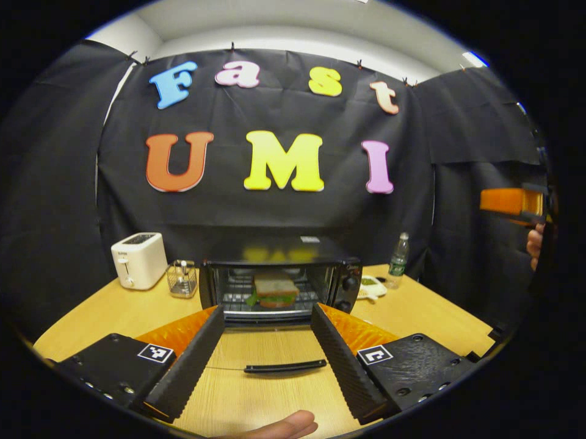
**Estimate how far the spot at pixel (191, 238) lies from the black electric oven near (281, 259) in the physical scene. Answer in millimeters. Roughly is fine. Return JSON.**
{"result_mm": 532}

**How far apart, point to point, are the white toaster near (138, 260) and the spot at pixel (131, 331), in millimeters? Roughly is fine. Return JSON.**
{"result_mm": 245}

**dist the sandwich near (275, 289) to the table near (422, 311), in millimeters? Roughly is fine. Return JSON.**
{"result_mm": 442}

**I'm checking: the white toaster near (138, 260) further than 300 mm from the camera? Return JSON.**
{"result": true}

**Estimate the camera's range to the sandwich near (275, 289). Answer in millimeters. Roughly is fine. Return JSON.**
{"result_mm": 419}

**Depth estimate for the spot at pixel (382, 105), please. Answer in millimeters. Roughly is fine. Return JSON.**
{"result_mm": 875}

**Need to know how much deeper the table near (422, 311) is than the spot at pixel (131, 331). Answer in millimeters. Roughly is fine. Return JSON.**
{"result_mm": 166}

**Could you estimate how far the black electric oven near (281, 259) is from the camera, in millimeters? Roughly is fine. Return JSON.**
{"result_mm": 378}

